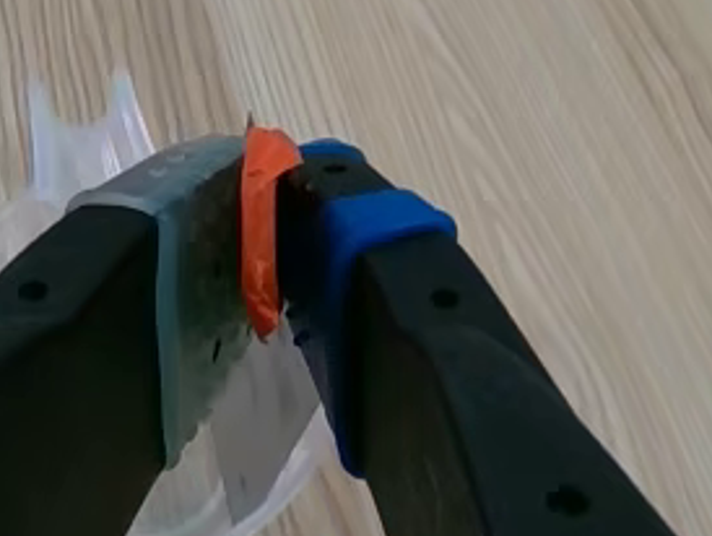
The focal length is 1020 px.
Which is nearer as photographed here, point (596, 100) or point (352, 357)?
point (352, 357)

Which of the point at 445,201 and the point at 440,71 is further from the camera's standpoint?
the point at 440,71

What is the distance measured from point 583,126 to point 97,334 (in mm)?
316

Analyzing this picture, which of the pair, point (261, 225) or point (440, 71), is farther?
point (440, 71)

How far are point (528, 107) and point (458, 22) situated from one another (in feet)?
0.149

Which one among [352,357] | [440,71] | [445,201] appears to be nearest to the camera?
[352,357]

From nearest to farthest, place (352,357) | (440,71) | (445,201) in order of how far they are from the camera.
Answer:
(352,357)
(445,201)
(440,71)

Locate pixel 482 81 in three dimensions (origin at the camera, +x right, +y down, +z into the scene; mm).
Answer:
(48, -71, 382)

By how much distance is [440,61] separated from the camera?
1.255 ft

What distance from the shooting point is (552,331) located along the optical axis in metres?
0.342

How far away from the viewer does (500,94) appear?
38.1 centimetres

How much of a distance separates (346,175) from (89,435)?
3.9 centimetres

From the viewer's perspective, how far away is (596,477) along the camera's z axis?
70 millimetres

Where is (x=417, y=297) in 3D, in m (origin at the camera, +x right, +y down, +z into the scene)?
(0.005, 0.002, 0.090)

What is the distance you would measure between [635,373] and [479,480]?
0.285m

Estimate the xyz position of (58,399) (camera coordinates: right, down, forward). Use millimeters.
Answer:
(-24, 11, 86)

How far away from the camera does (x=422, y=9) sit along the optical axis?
1.287 ft

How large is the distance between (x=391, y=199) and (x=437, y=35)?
11.66 inches

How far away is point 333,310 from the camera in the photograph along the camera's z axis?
0.338 feet

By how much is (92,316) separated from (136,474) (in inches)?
0.93

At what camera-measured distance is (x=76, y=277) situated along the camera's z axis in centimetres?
9.1

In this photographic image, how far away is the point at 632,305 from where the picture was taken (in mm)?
352

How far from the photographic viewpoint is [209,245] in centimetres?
11.5
